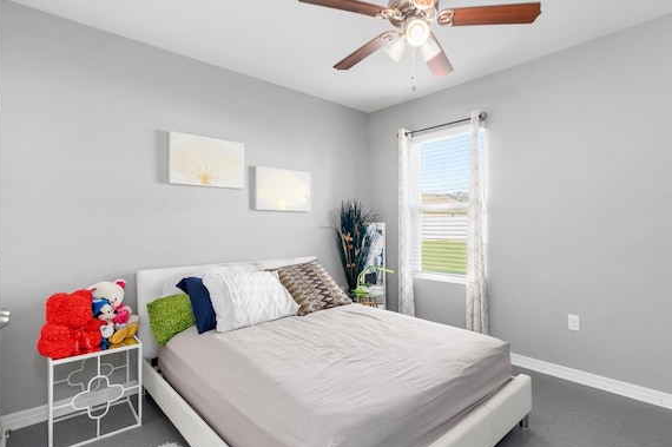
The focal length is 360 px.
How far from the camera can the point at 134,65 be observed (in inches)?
114

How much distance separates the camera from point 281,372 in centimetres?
177

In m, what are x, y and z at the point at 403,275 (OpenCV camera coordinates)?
(0.77, 0.59, 4.08)

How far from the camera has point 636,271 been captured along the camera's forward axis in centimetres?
258

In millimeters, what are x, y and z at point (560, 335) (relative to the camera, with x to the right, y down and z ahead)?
(1882, 938, 2948)

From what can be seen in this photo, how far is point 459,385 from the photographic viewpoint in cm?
175

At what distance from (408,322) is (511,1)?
7.29 feet

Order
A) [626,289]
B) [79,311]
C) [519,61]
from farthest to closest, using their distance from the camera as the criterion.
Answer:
[519,61] → [626,289] → [79,311]

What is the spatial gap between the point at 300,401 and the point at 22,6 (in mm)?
3025

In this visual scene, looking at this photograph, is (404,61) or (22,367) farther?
(404,61)

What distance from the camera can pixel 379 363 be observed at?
73.7 inches

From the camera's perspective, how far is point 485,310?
11.0ft

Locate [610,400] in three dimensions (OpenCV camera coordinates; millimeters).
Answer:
(1982, 1278, 2519)

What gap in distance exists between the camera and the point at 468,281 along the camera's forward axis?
11.3 feet

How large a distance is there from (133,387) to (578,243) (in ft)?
11.9

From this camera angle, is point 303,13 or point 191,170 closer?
point 303,13

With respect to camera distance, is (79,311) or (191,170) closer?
(79,311)

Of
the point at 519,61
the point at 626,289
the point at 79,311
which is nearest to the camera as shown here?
the point at 79,311

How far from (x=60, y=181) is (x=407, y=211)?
3075mm

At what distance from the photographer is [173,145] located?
9.89 feet

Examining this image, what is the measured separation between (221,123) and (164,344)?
191 centimetres

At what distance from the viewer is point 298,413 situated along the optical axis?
4.71ft

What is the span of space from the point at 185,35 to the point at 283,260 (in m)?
2.02
